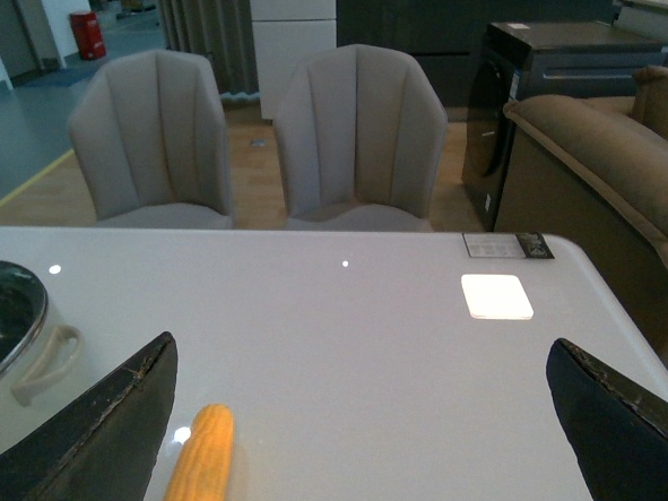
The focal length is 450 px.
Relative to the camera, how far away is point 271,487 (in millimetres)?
408

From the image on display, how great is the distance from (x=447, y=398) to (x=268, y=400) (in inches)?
7.83

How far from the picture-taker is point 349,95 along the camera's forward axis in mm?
1196

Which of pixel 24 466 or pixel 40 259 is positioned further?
pixel 40 259

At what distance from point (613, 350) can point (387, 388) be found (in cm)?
30.2

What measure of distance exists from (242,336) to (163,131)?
0.909 m

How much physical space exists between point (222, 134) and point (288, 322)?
30.75 inches

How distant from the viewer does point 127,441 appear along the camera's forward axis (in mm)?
78

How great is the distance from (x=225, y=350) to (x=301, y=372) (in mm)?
105

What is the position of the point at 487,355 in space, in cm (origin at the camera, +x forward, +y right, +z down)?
(56.3, 19.1, 13.1)

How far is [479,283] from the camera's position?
26.99 inches

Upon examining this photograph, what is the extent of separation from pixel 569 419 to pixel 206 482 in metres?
0.343

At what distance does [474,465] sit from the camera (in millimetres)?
437

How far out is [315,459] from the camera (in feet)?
1.428

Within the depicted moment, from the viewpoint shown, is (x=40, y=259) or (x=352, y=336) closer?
(x=352, y=336)

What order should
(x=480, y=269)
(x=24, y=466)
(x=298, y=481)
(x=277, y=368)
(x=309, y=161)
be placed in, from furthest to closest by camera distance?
(x=309, y=161), (x=480, y=269), (x=277, y=368), (x=298, y=481), (x=24, y=466)

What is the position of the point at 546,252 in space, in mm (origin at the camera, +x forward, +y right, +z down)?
(752, 353, 4)

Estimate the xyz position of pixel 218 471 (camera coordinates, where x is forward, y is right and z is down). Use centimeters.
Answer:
(37.6, -9.8, 18.7)

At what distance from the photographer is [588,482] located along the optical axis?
0.087 metres

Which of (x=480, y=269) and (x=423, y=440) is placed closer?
(x=423, y=440)

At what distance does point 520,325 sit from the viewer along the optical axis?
0.610m

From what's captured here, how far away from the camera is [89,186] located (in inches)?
50.65

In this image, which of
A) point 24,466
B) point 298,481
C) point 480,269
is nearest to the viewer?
point 24,466
